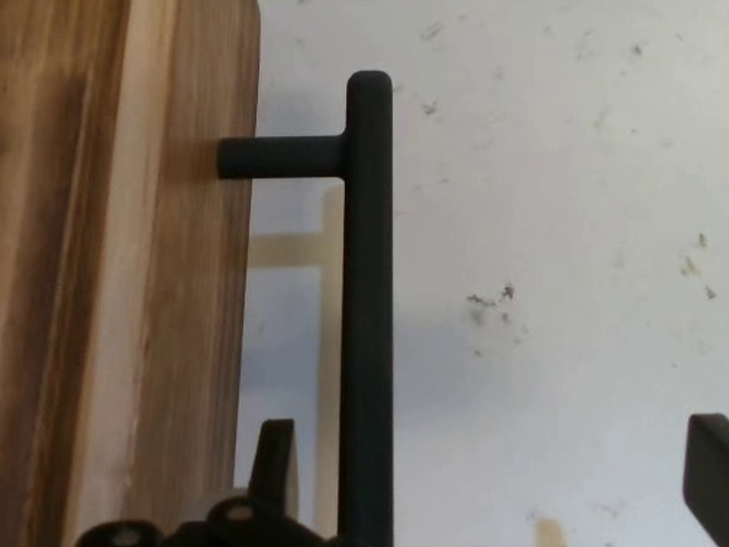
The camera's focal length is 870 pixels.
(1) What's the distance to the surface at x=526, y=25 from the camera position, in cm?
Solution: around 37 cm
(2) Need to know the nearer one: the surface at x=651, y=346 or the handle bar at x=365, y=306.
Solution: the handle bar at x=365, y=306
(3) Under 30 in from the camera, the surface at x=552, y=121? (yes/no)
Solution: yes
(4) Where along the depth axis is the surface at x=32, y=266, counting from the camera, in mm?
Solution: around 195 mm
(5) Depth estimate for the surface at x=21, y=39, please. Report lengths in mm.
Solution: around 217 mm
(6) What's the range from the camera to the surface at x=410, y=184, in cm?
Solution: around 35 cm
